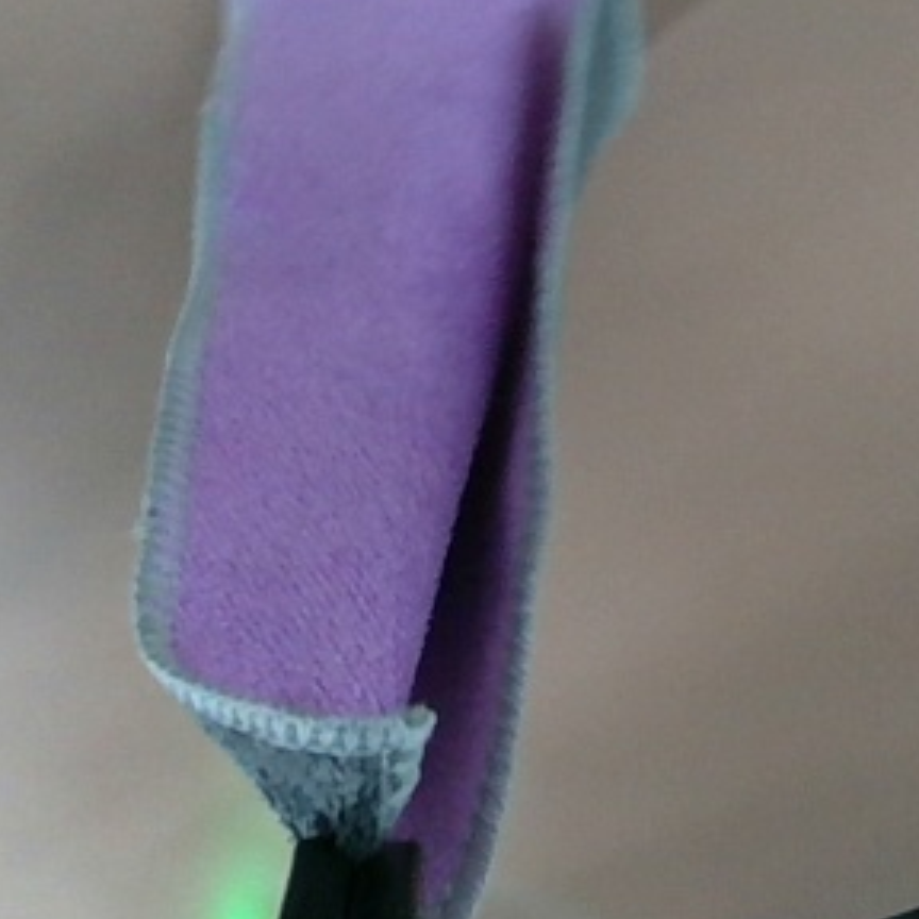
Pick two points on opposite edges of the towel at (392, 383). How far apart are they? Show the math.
Actual size: about 5.8 cm
Edges: (171, 349), (547, 407)
Size in the image = sqrt((547 - 171)^2 + (407 - 349)^2) = 380 px
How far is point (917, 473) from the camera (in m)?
0.538
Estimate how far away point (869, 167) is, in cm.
44.1
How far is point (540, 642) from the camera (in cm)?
62.9
